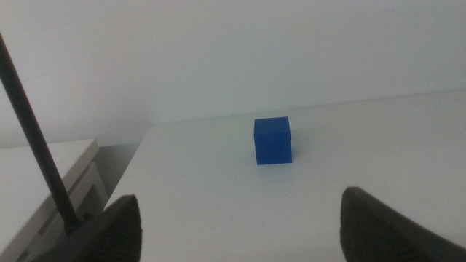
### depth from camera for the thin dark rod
386mm

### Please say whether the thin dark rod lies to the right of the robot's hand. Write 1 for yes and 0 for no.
0

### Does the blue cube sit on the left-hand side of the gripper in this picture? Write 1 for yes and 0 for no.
0

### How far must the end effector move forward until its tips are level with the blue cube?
314mm

